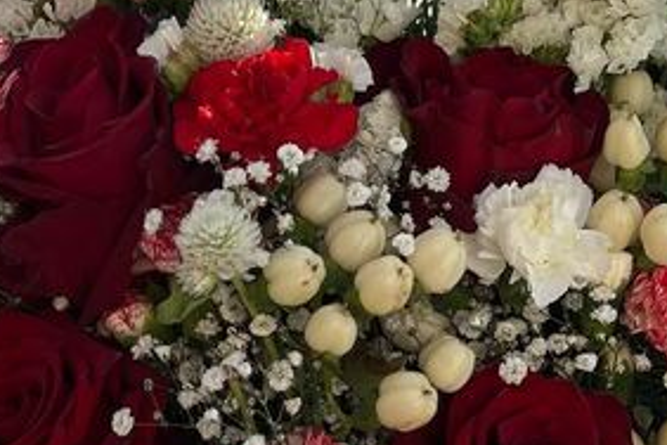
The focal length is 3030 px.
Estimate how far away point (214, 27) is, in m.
0.782
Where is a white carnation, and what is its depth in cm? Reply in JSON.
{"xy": [540, 235], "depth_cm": 76.6}
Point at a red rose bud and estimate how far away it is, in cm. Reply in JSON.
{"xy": [76, 164], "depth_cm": 77.3}
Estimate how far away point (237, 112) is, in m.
0.769
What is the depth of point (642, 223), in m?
0.785
